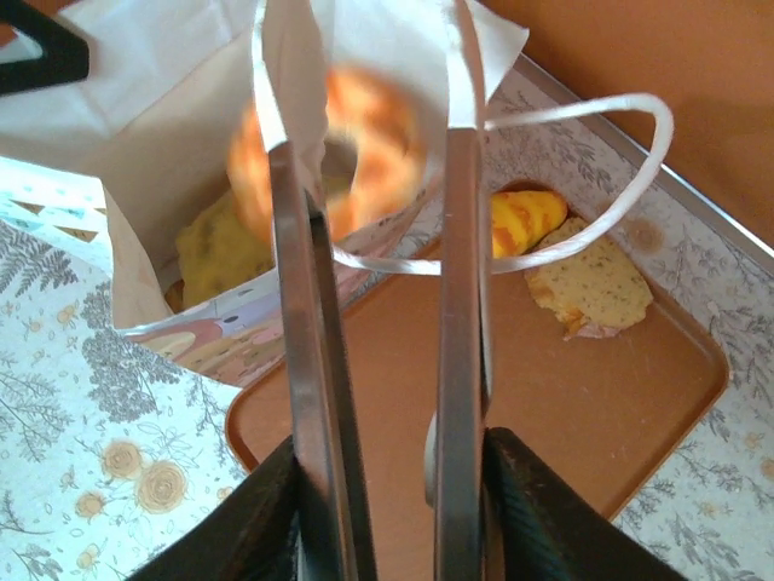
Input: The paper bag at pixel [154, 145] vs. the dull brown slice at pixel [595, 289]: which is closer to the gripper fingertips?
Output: paper bag
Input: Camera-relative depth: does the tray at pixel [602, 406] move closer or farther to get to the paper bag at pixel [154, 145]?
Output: closer
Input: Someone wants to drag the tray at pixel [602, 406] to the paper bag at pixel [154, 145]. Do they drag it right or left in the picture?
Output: left
